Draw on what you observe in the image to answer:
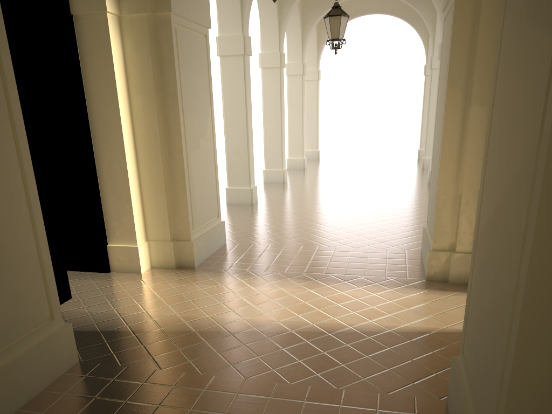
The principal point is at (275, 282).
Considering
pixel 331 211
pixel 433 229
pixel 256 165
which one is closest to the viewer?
pixel 433 229

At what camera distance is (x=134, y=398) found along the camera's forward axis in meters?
4.09

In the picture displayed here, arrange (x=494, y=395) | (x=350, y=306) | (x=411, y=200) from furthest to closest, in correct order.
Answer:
(x=411, y=200) > (x=350, y=306) > (x=494, y=395)

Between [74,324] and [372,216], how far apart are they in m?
7.06

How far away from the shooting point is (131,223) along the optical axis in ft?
23.2

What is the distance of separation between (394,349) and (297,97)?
51.9 feet

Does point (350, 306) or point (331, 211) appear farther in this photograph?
point (331, 211)

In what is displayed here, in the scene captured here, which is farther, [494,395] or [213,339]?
[213,339]

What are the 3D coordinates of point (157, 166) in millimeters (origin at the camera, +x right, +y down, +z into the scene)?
(-1752, -1710, 6990)

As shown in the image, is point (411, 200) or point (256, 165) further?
point (256, 165)

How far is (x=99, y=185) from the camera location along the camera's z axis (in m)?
6.98

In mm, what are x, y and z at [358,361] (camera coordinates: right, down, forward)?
(802, 772, 4574)

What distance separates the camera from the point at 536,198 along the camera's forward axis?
6.53 ft

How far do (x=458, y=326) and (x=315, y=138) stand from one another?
18825 mm

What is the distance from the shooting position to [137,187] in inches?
279

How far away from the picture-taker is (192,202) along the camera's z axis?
289 inches

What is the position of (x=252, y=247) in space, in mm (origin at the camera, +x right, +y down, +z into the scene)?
(-422, -623, 8490)

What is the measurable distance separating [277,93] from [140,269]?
987 cm

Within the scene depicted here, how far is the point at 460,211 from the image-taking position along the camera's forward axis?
6211 mm

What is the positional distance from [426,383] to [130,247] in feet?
15.9

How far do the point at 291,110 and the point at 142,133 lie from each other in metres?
13.0

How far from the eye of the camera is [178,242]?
24.3ft

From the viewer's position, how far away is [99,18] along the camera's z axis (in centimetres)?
615
